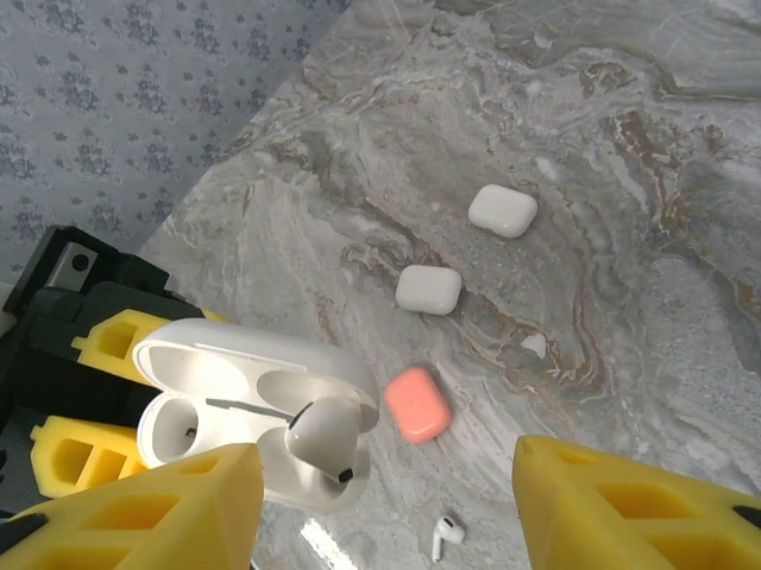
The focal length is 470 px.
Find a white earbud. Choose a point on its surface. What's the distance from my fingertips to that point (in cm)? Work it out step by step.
Where the fingertips would meet: at (387, 461), depth: about 9.3 cm
White earbud: at (324, 432), depth: about 9.9 cm
Forward = object depth - fingertip depth = 9.9 - 9.3 = 0.6 cm
Right of the fingertips: about -1.3 cm
Down from the fingertips: about -0.4 cm
Total distance = sqrt(forward^2 + right^2 + down^2) = sqrt(0.6^2 + (-1.3)^2 + (-0.4)^2) = 1.5 cm
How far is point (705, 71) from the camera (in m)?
0.428
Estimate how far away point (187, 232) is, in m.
0.627
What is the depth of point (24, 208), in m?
0.589
